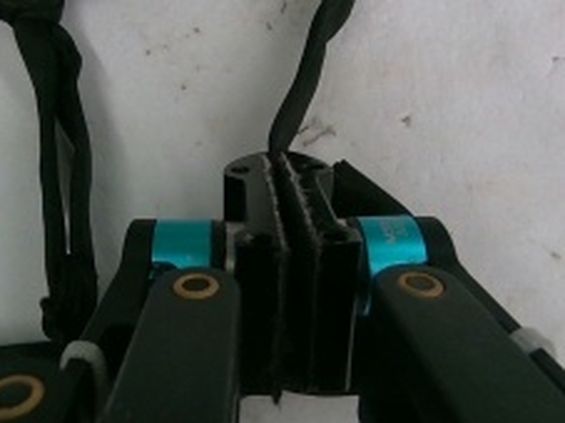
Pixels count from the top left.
point (x=110, y=217) camera range:
12 centimeters
camera distance difference the thin black strap at (x=63, y=167) vs point (x=421, y=279):
4 centimeters
depth gap point (x=449, y=135) vs point (x=260, y=376):
4 centimeters
camera-to-point (x=431, y=98) distance:
13 centimeters
point (x=421, y=279) → the thin black strap at (x=63, y=167) length:
8 centimeters
